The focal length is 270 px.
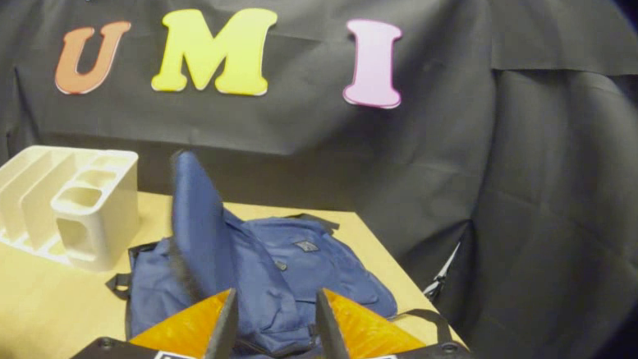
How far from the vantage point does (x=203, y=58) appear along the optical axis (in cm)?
64.2

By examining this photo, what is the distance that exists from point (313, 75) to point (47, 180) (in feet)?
2.323

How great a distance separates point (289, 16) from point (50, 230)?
858 millimetres

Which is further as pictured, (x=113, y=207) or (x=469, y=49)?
(x=469, y=49)

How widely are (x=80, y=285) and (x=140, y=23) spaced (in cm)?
85.9

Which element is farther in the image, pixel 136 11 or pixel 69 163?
pixel 136 11

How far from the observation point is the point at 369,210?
85.2cm

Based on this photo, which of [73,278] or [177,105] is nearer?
[73,278]

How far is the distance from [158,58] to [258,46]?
0.998ft

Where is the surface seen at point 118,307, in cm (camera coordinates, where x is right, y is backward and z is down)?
(-30.0, -28.3, 22.4)

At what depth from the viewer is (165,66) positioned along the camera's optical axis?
24.95 inches

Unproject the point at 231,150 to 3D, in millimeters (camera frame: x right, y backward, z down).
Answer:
(-233, -703, -92)

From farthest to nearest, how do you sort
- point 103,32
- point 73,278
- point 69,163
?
point 103,32
point 69,163
point 73,278

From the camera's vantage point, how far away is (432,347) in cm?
6.8

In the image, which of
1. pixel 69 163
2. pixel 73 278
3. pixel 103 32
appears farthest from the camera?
pixel 103 32

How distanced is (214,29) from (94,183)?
1.863 feet

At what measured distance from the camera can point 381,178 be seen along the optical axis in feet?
2.674

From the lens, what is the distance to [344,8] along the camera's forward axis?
2.081 ft

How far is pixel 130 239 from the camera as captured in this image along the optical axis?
0.479 m

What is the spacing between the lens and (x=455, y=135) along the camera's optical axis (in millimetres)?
755

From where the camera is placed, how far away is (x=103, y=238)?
34.5 centimetres

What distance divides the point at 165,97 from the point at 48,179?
42.7 centimetres

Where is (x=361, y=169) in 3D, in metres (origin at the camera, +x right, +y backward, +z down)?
(0.127, -0.790, -0.035)
